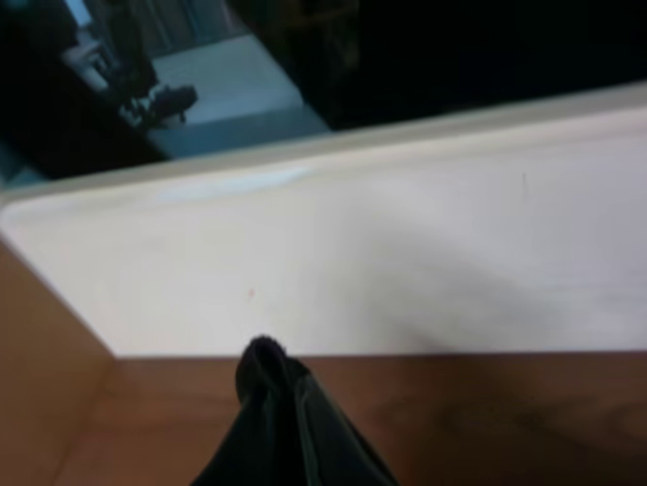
Operator: Distance from camera to the point at (336, 124): does it exceed 30 inches?
Robot: No.
Operator: The point at (163, 467) and the point at (469, 236): which of them is farther from the lens?
Robot: The point at (163, 467).
Operator: distance the point at (170, 122) and the point at (336, 124)
Give it in inches.
Robot: 7.9 inches.
Operator: For this photo, is the point at (182, 411) or the point at (170, 122) closer to the camera?
Robot: The point at (170, 122).
Operator: Check whether the distance from the camera to the point at (631, 80) is below 7 inches.
Robot: No.
